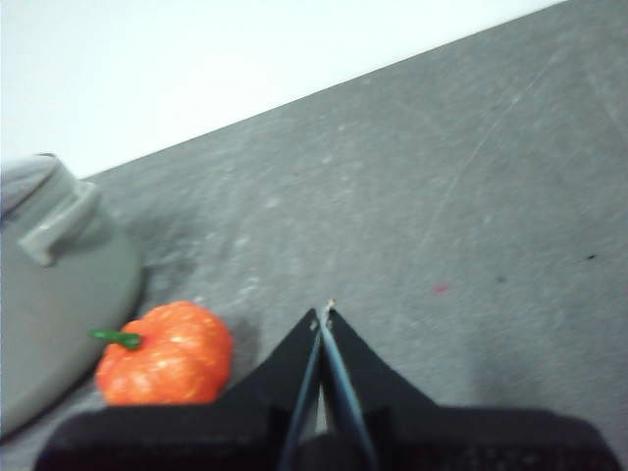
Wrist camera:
**For alignment with the orange pumpkin near (169,357), what lateral step should the arm take? Roughly is fine.**
9 cm left

**How far do the arm's fingertips sit from the green stem near (130,340)? Roughly is fine.**
19 cm

**Looking through the wrist camera, do I go up or down to face the orange pumpkin near (169,357) head-on?**
Down

**How far does the hand have to reach forward to get level with the orange pumpkin near (169,357)? Roughly is fine.**
10 cm

